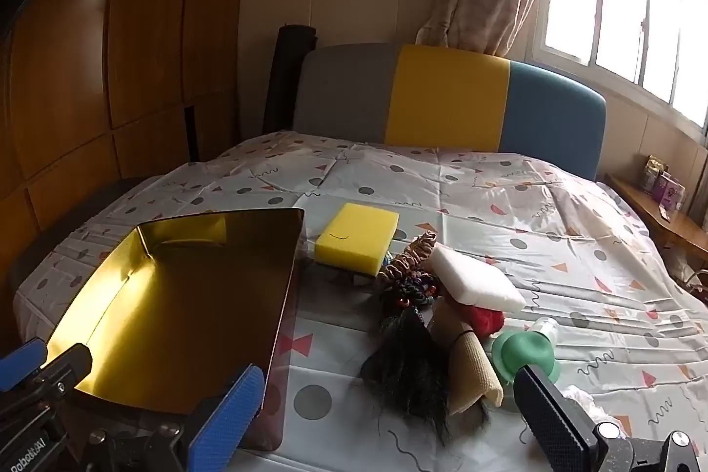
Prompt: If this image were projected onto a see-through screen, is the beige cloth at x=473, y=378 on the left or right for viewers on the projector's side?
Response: right

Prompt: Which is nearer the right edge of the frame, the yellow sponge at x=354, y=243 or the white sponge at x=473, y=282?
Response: the white sponge

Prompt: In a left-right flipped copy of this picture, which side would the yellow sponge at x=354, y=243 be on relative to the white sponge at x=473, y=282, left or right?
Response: right

